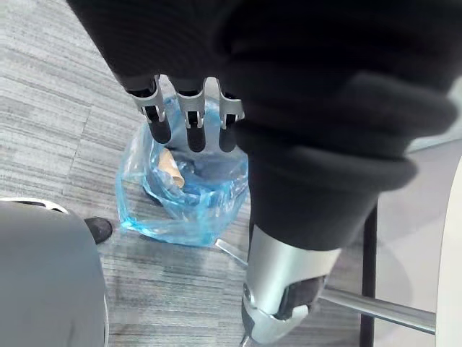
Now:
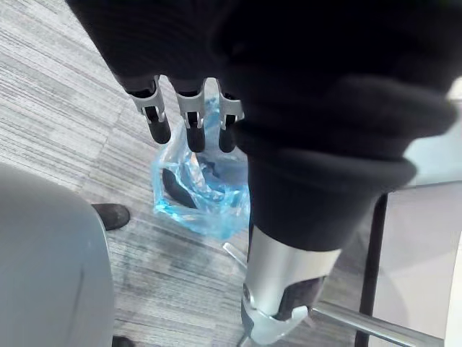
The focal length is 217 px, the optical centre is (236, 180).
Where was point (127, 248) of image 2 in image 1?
[115, 261]
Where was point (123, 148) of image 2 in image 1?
[95, 159]
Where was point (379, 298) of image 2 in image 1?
[380, 271]
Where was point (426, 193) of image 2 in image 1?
[417, 160]
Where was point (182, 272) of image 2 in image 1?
[176, 276]
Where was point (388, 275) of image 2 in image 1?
[387, 245]
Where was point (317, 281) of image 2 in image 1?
on the gripper
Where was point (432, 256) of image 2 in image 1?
[428, 224]
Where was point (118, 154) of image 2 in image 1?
[89, 166]
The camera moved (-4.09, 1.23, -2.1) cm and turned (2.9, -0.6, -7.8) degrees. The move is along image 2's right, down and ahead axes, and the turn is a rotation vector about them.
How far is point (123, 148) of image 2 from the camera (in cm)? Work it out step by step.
In image 1: (95, 159)
Lens distortion: small
Without the rotation = (95, 159) rotated by (-2.9, 0.6, 7.8) degrees = (102, 152)
Parallax in x = 102 - 123 = -21 px
Pixels from centre = 102 - 236 = -134 px
Depth = (focal length * move right - pixels from centre * move ahead) / parallax = (217 * (-4.09) - (-134) * (-2.1)) / (-21) = (-887.53 - 281.4) / (-21) = -1168.93 / (-21) = 55.7 cm
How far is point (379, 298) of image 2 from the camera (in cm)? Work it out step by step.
In image 1: (380, 271)
Lens distortion: small
Without the rotation = (380, 271) rotated by (-2.9, 0.6, 7.8) degrees = (372, 305)
Parallax in x = 372 - 379 = -7 px, too small to triangulate
Depth by eye ≈ 87.2 cm
